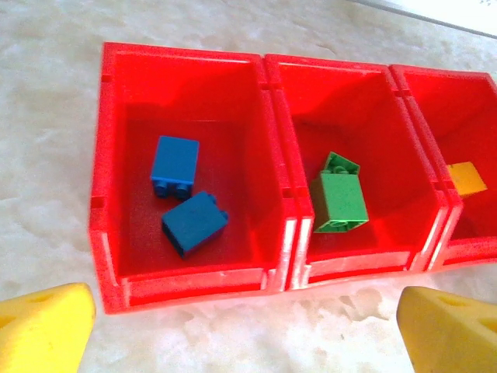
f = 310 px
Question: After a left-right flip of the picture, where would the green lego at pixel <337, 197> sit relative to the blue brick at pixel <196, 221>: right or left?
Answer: left

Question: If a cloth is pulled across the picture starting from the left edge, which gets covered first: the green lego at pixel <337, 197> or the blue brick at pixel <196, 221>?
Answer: the blue brick

